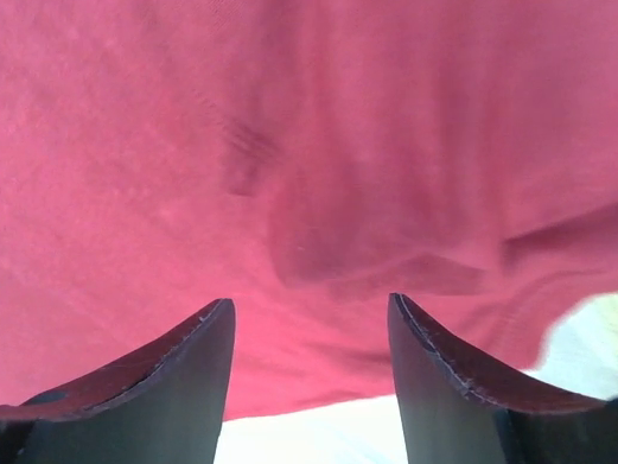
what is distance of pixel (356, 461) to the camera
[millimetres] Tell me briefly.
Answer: Pixel (356, 461) sits about 294 millimetres away.
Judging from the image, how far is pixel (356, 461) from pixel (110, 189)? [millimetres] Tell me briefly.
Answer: 220 millimetres
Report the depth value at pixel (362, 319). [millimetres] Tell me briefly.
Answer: About 222 millimetres.
